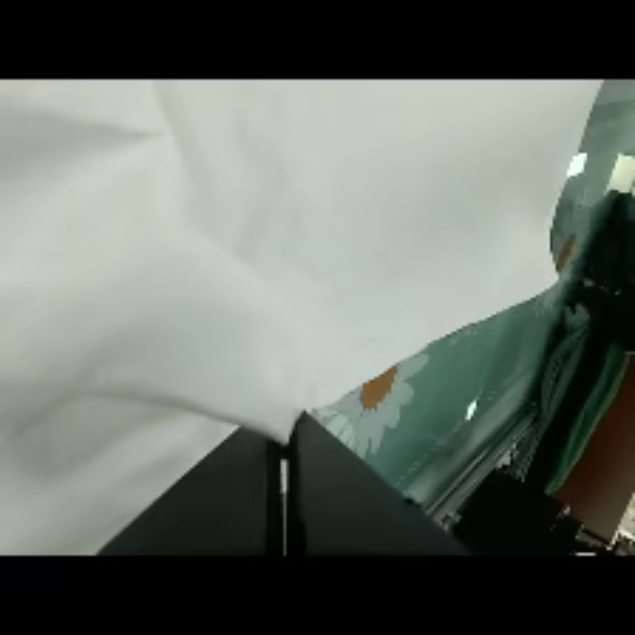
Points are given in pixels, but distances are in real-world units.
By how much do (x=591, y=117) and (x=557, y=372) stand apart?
0.302 metres

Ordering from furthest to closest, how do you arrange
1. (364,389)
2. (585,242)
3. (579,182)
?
(585,242) → (579,182) → (364,389)

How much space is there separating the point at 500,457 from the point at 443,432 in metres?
0.165

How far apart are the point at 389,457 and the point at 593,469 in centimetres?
44.8

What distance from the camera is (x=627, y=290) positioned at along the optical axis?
674 millimetres

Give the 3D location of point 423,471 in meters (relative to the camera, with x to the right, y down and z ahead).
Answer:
(0.097, 0.109, 0.516)

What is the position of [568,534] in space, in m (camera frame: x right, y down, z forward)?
(0.227, 0.172, 0.567)

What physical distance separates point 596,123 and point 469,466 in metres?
0.309

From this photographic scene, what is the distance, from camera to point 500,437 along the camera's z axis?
26.47 inches

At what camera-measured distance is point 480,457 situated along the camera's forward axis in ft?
2.096

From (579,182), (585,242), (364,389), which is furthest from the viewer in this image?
(585,242)

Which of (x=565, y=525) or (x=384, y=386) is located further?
(x=565, y=525)

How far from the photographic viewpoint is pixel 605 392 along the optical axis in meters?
0.722

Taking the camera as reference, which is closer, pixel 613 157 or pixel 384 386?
pixel 384 386

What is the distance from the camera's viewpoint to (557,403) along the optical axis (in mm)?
729

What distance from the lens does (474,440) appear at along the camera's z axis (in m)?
0.609

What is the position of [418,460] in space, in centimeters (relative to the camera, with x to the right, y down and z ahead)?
(8.8, 9.5, 49.1)

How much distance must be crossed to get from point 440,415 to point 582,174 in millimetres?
230

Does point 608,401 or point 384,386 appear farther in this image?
point 608,401

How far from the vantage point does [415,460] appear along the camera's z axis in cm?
48.6

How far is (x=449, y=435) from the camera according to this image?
533 mm

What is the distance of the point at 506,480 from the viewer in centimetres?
62.0

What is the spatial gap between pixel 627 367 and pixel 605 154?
0.265m
